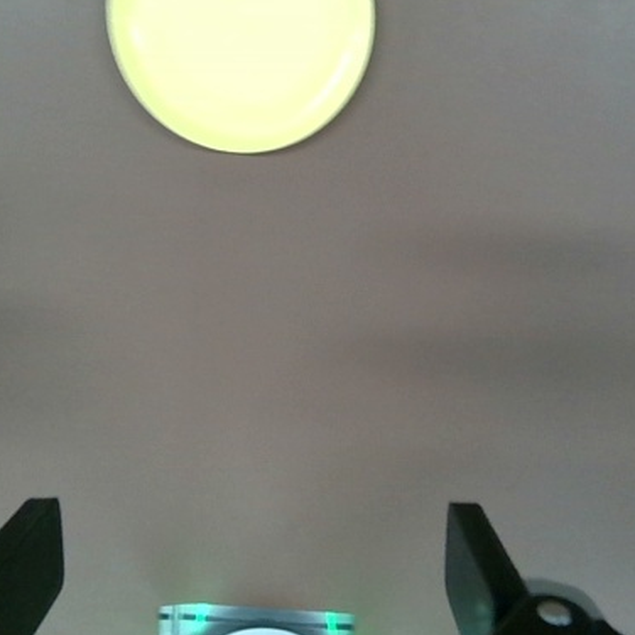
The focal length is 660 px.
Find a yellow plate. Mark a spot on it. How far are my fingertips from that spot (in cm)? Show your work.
Where the fingertips would meet: at (261, 519), depth ~ 16.4 cm
Yellow plate: at (242, 7), depth ~ 47.0 cm
Ahead = object depth - fingertip depth = 47.0 - 16.4 = 30.6 cm
Right of the fingertips ~ -3.4 cm
Down from the fingertips ~ -25.7 cm
Straight-line distance = sqrt(ahead**2 + right**2 + down**2) = sqrt(30.6**2 + (-3.4)**2 + (-25.7)**2) = 40.1 cm
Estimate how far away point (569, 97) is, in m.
0.497
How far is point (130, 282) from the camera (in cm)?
53.6
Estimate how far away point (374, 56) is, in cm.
48.6
